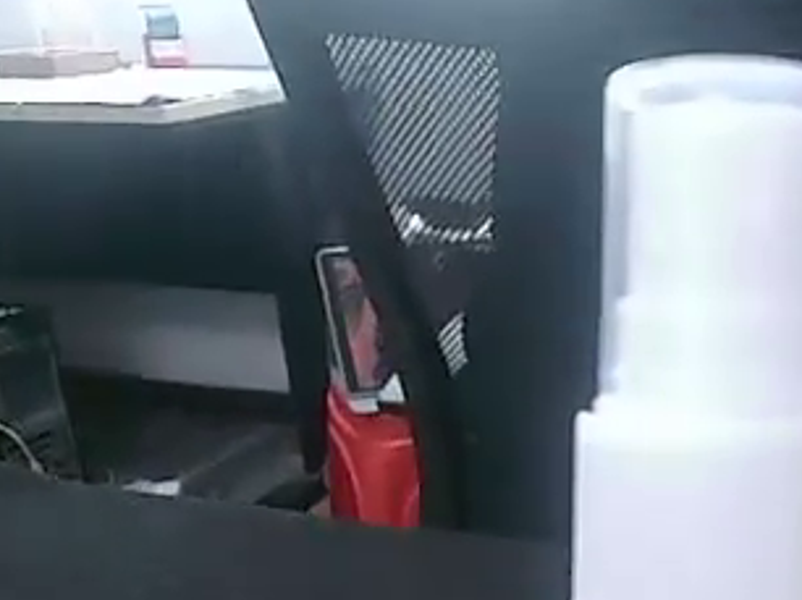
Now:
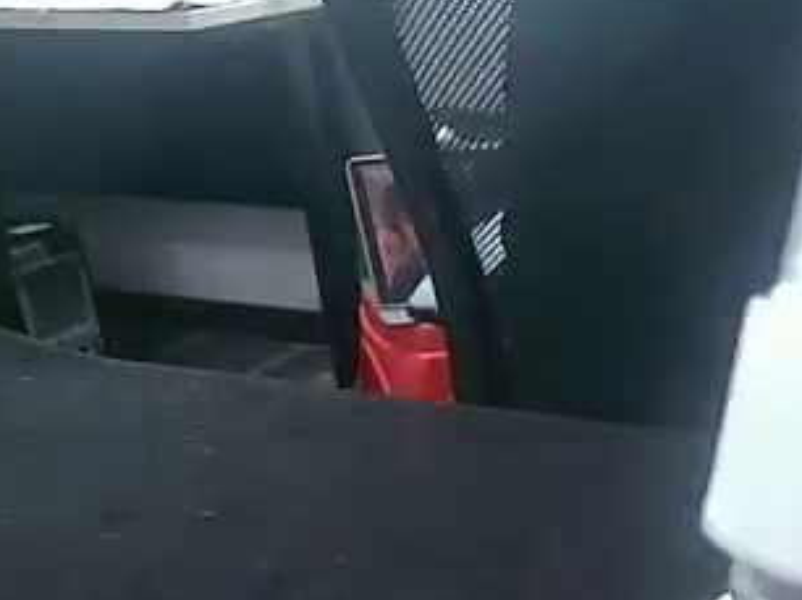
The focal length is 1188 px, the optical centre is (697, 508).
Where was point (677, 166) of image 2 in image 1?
hidden
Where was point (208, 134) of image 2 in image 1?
[179, 223]
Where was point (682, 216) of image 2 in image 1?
hidden
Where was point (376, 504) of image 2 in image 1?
out of view
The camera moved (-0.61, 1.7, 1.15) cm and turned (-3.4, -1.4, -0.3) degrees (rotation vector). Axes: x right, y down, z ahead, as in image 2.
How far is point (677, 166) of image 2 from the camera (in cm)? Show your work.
In image 1: hidden, so can't triangulate
Estimated depth ≈ 50.0 cm
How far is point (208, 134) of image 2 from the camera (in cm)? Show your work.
In image 1: (179, 223)
Lens distortion: small
Corrected for the turn = (179, 223) rotated by (3.4, 1.4, 0.3) degrees = (207, 148)
Disparity in y = 148 − 134 = 14 px
Pixels from centre = 148 − 508 = -360 px
Depth = (focal length × move down − pixels from centre × move ahead) ÷ disparity = (1188 × 1.7 − (-360) × 1.15) ÷ 14 = (2019.6 − (-414)) ÷ 14 = 2433.6 ÷ 14 = 173.8 cm
